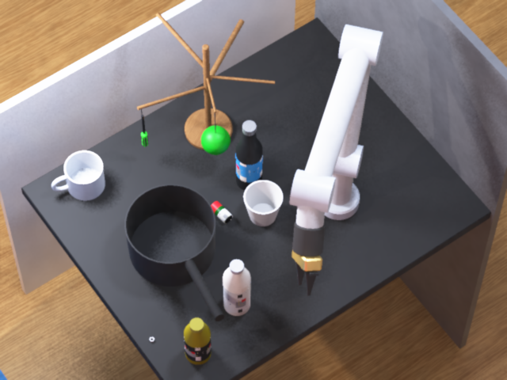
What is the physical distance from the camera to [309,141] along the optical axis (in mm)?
3965

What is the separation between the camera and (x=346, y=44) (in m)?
3.493

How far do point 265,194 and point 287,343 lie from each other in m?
0.359

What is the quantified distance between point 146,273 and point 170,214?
17.8 centimetres

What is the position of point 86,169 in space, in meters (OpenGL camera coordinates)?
(-0.385, 0.049, -3.919)

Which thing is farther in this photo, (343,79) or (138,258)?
(138,258)

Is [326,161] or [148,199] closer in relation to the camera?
[326,161]

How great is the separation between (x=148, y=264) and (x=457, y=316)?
103.1cm

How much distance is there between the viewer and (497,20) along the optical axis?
16.501 feet

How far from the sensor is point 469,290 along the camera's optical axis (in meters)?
4.221

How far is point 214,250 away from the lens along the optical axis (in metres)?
3.793

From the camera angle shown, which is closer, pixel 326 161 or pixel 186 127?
pixel 326 161

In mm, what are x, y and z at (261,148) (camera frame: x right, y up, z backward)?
(17, 93, -3782)

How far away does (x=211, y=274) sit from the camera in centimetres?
378.6

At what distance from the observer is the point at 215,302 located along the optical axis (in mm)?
3601

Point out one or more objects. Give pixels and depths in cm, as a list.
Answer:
- mug (82, 176): 390.9 cm
- pot (173, 238): 382.7 cm

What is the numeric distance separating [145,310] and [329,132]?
0.632 m

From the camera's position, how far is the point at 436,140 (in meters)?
3.923
